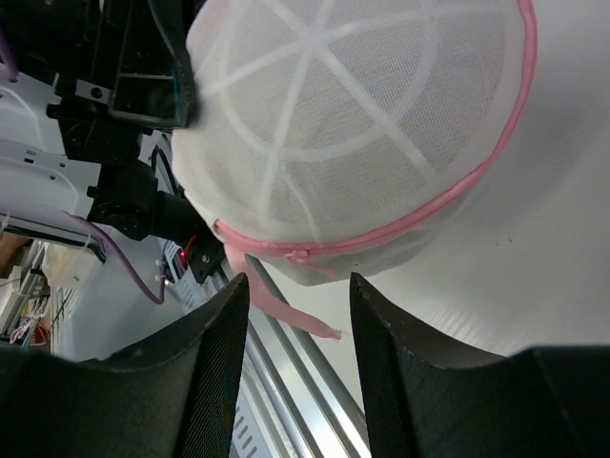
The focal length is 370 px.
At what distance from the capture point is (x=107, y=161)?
348 millimetres

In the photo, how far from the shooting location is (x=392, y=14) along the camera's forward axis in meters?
0.134

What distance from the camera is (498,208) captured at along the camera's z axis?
25.6 cm

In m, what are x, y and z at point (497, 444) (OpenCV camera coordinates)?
(0.024, 0.026, 0.045)

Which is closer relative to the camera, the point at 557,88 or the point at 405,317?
the point at 405,317

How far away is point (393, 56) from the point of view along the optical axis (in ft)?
0.435

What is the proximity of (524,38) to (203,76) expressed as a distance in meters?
0.129

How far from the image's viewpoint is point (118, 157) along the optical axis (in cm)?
34.6

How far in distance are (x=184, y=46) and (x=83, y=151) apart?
0.687 ft

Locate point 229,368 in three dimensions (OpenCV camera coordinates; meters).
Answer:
(-0.022, 0.041, 0.109)

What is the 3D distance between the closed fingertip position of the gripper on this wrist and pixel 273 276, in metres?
0.257

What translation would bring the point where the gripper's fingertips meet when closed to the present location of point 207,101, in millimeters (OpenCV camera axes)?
(-40, -77, 14)

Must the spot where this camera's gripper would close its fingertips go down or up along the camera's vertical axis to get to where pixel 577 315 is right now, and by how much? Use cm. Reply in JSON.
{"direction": "down", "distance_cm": 2.8}

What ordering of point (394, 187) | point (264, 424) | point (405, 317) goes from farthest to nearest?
point (264, 424) > point (394, 187) > point (405, 317)

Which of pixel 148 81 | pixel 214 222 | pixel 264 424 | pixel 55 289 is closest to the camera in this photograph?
pixel 214 222

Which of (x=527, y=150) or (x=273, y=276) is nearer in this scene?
(x=527, y=150)

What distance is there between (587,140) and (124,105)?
0.906ft

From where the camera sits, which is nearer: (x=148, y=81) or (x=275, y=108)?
(x=275, y=108)

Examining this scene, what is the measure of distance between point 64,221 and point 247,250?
0.743 m

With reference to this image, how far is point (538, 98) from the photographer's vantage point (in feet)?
0.847

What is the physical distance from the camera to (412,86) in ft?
0.431

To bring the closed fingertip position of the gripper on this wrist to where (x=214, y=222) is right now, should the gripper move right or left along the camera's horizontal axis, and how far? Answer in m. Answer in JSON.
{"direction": "left", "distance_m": 0.038}

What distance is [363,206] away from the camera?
0.469 ft

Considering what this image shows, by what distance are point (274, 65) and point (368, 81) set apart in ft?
0.128

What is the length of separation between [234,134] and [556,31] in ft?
0.836

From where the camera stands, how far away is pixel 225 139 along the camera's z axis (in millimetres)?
158

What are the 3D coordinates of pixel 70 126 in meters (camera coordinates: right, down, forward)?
(-0.196, -0.087, 0.310)
